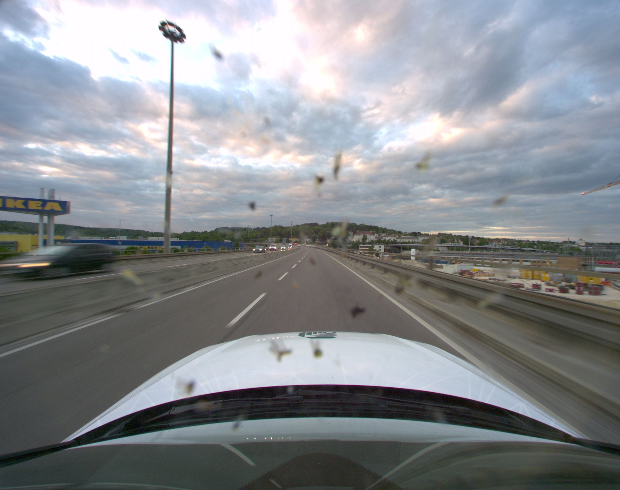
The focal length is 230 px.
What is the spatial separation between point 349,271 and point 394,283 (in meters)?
5.58

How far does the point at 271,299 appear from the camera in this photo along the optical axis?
21.5 feet

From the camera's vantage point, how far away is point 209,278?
10.8 meters

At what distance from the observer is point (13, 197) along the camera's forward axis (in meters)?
53.2

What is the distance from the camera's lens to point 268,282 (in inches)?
385

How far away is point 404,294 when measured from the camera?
22.0ft

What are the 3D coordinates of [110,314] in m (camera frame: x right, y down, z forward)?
(-4.70, 1.62, 5.35)

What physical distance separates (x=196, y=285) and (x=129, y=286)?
2432 mm

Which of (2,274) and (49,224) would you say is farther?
(49,224)

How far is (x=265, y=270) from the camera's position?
14.3 metres

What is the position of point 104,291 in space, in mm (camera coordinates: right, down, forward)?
(-5704, 1271, 6312)

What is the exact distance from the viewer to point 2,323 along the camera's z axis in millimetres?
4283

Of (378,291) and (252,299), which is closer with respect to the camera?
(252,299)

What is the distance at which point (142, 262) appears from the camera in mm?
19317

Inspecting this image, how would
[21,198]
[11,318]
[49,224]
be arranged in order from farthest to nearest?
[49,224], [21,198], [11,318]

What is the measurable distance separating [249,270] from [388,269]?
8602mm

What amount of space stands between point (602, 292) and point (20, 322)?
2965 inches

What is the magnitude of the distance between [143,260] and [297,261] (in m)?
13.5

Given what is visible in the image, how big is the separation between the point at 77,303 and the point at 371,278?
961cm

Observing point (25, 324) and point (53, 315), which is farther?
point (53, 315)

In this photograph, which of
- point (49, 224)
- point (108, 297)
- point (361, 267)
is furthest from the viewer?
point (49, 224)

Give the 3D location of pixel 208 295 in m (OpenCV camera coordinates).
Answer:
(-3.32, 1.61, 7.27)

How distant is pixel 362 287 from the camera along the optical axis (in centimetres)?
815
